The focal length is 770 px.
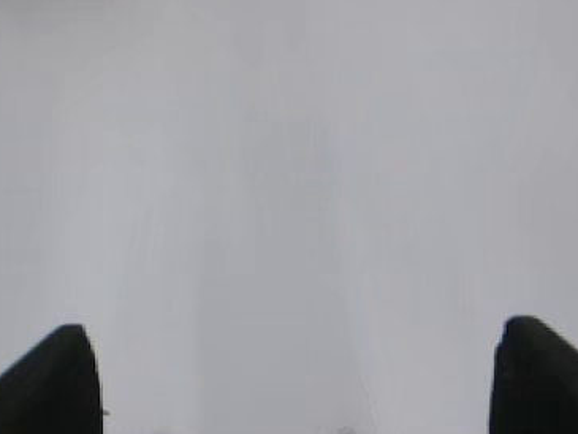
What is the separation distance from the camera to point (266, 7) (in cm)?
42.4

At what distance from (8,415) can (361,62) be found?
0.334 m

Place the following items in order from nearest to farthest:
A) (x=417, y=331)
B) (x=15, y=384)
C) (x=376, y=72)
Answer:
(x=15, y=384), (x=417, y=331), (x=376, y=72)

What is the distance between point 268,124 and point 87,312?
12.5 cm

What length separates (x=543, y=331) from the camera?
0.373 feet

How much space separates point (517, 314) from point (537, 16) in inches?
7.25

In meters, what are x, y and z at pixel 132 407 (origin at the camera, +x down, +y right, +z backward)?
(0.072, -0.059, -0.297)

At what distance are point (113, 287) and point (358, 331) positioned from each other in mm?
104

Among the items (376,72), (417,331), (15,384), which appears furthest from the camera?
(376,72)

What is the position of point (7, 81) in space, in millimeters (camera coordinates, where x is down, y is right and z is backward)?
(-68, -141, -394)

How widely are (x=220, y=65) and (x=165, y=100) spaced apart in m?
0.035

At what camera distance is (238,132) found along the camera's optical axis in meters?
0.374

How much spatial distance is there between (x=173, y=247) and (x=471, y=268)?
128mm

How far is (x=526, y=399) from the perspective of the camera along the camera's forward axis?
0.105 m

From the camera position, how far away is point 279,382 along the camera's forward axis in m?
0.302

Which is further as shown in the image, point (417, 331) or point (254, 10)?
point (254, 10)

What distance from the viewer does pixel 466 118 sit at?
0.378 metres

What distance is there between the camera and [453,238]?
33.9 centimetres

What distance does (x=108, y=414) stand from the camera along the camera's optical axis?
0.969 feet

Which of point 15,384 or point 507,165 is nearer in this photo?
point 15,384

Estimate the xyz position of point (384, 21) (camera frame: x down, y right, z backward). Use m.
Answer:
(-0.105, 0.051, -0.417)

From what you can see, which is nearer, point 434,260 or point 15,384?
point 15,384

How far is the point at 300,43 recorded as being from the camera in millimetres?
408
